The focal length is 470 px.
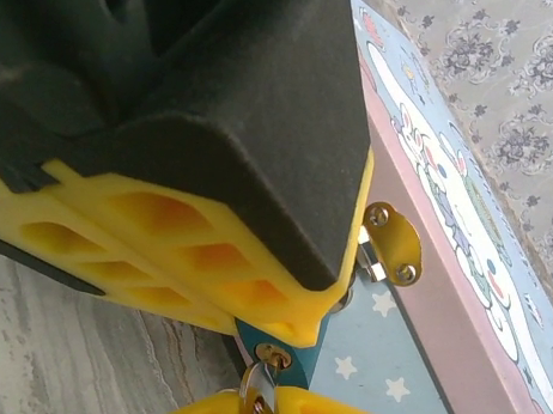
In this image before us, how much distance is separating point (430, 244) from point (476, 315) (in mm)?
22

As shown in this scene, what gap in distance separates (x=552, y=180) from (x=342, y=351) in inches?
18.90

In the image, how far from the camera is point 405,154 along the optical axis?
13.6cm

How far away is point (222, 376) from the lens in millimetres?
165

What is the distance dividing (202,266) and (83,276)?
0.089 ft

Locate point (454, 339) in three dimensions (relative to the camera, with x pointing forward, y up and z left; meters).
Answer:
(0.120, -0.034, -0.046)

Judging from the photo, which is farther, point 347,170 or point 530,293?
point 530,293

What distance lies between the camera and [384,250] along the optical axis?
126mm

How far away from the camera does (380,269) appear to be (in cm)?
12.6

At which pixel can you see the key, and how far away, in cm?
(255, 400), 9.1 cm

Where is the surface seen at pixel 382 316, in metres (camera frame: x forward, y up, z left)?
(0.128, -0.030, -0.029)

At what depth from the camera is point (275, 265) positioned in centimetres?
6.2

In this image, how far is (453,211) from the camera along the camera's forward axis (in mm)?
152

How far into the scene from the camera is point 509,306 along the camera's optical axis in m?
0.155

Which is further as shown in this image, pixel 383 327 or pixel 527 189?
pixel 527 189

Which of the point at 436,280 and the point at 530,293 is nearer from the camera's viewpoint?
the point at 436,280

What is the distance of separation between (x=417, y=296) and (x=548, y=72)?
468mm

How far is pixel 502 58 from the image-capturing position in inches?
20.16
